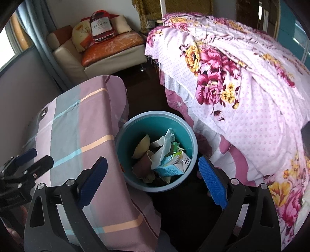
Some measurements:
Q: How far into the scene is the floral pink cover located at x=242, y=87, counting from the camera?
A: About 22.8 centimetres
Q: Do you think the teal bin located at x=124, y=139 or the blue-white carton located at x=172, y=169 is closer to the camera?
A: The blue-white carton
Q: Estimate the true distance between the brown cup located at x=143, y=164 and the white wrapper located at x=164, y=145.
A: About 10.0 centimetres
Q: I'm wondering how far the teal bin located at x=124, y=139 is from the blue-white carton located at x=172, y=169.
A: About 17.7 centimetres
